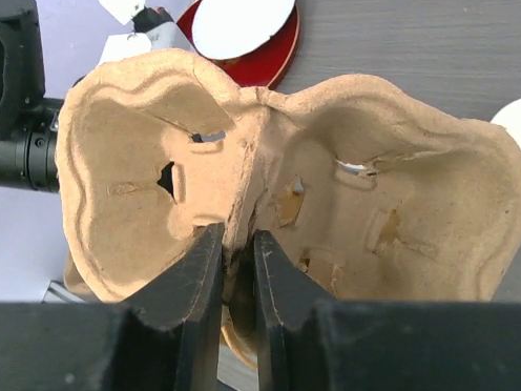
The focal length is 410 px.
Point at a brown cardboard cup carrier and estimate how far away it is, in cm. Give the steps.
Pixel: (395, 199)
Endpoints: (61, 184), (518, 246)
Apparent size = √((518 − 61)² + (246 − 184)²) = 461 px
Real size ≈ 17.8 cm
Depth = focal length × real size / apparent size = 410 × 17.8 / 461 = 15.8 cm
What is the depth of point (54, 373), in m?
0.030
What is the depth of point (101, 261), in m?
0.181
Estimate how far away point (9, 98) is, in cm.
22.8
